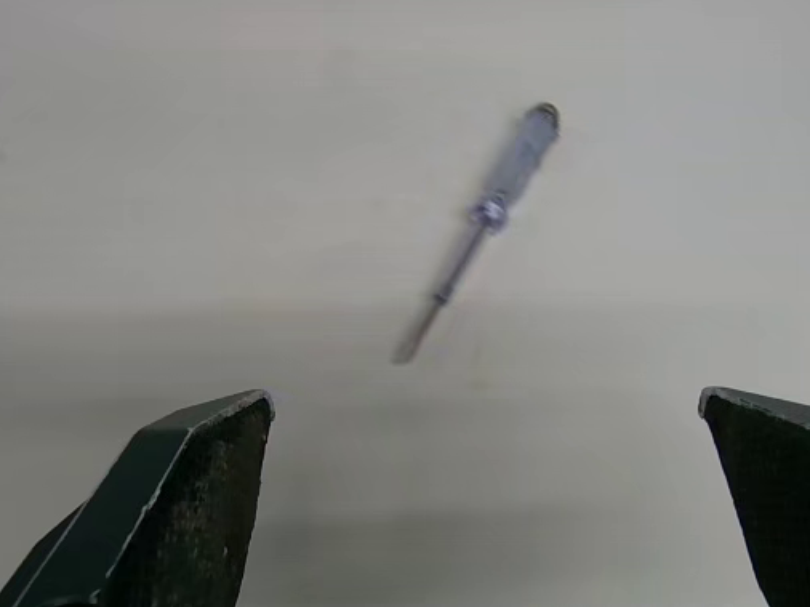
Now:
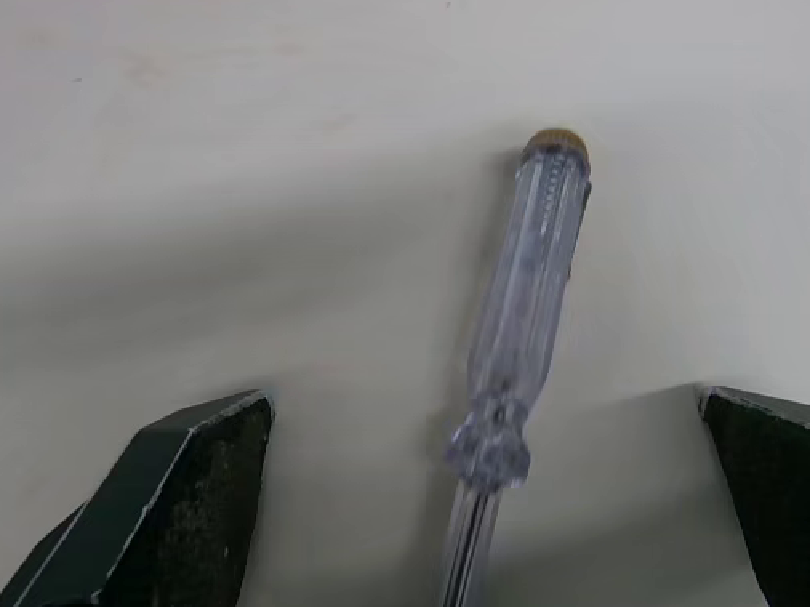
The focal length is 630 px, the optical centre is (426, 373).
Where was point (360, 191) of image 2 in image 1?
[442, 113]
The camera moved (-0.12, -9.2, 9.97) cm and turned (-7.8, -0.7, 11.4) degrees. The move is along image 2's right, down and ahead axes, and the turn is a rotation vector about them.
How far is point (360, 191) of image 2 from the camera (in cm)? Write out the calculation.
Match in image 1: (442, 113)
Lens distortion: small
Corrected for the turn = (442, 113) rotated by (7.8, 0.7, -11.4) degrees = (387, 8)
Shift in y = 8 - 191 = -183 px
Pixels from centre = 8 - 373 = -365 px
Depth = (focal length · move down - pixels from centre · move ahead) / shift = (630 · (-9.2) - (-365) · 9.97) / (-183) = (-5796 - (-3639.05)) / (-183) = -2156.95 / (-183) = 11.8 cm
